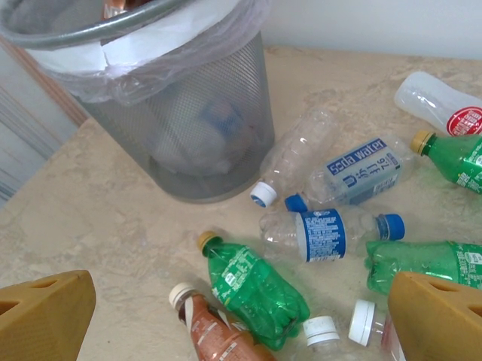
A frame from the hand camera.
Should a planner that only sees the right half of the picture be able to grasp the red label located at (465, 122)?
Yes.
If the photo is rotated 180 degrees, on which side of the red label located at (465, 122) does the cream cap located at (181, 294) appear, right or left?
Right.
